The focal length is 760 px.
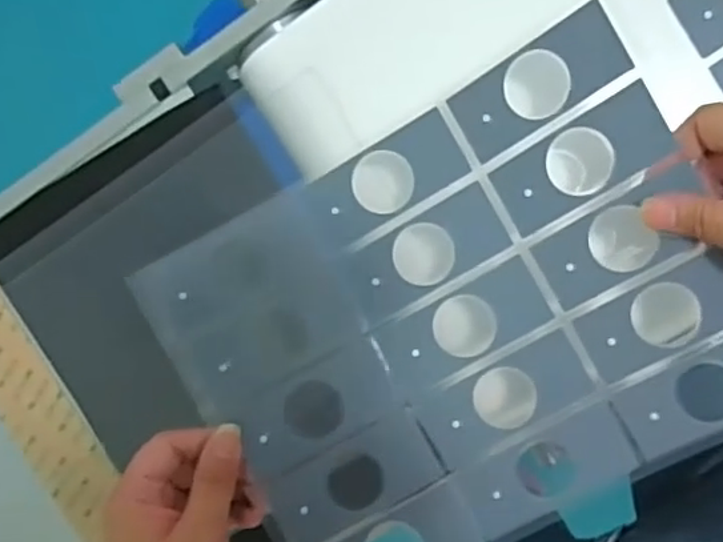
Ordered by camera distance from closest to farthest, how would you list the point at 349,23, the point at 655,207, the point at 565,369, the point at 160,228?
the point at 655,207
the point at 565,369
the point at 349,23
the point at 160,228

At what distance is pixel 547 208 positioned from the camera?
15.88 inches

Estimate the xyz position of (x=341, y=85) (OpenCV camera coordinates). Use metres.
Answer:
(-0.010, -0.111, 0.476)

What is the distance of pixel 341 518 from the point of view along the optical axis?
424 mm

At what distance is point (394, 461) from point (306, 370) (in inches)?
2.84

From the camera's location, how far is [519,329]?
41.3cm

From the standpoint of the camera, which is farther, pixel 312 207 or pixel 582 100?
pixel 312 207

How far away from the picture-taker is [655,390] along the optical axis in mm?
392

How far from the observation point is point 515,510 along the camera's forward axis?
1.368ft

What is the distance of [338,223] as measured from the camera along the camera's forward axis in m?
0.433

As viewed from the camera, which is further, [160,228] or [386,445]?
[160,228]

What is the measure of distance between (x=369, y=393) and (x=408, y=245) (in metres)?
0.087

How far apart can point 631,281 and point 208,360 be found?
0.771 feet

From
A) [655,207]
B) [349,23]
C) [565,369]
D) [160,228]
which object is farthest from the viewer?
[160,228]

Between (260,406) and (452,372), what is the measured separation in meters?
0.110

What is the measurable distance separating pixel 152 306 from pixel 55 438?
173 millimetres

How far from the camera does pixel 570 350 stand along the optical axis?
0.406m

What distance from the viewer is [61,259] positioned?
0.534 m

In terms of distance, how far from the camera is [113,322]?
53.3 cm

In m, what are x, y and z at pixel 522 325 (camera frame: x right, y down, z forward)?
(0.090, 0.031, 0.412)

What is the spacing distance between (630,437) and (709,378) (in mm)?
52

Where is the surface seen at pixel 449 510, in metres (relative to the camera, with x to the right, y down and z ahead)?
(0.051, 0.137, 0.422)

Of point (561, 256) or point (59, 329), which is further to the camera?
point (59, 329)
